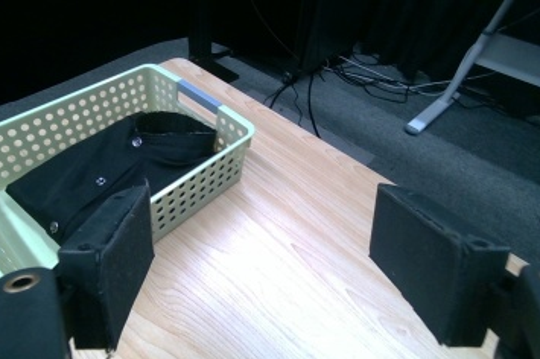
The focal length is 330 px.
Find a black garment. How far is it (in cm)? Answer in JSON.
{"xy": [146, 149], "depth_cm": 39.1}
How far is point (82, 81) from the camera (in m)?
1.721
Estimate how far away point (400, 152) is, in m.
1.523
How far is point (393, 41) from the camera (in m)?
1.976
